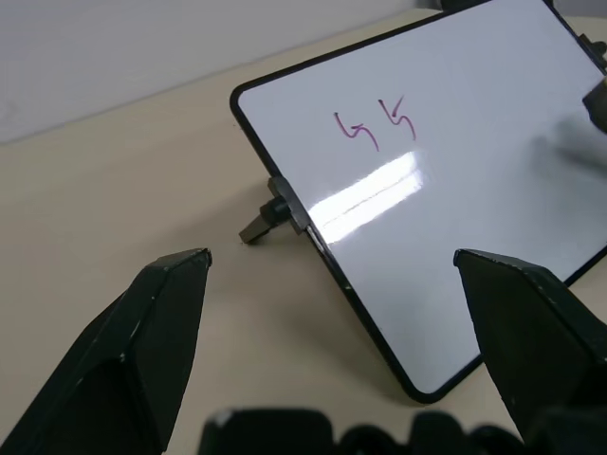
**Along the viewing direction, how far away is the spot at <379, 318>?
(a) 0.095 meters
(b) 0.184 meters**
b

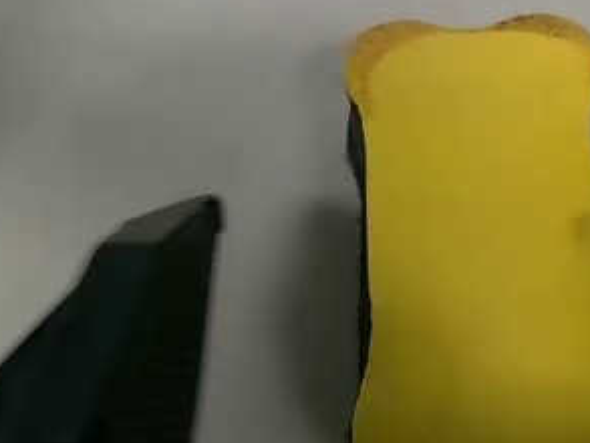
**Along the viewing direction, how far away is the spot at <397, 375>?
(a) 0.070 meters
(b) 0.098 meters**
b

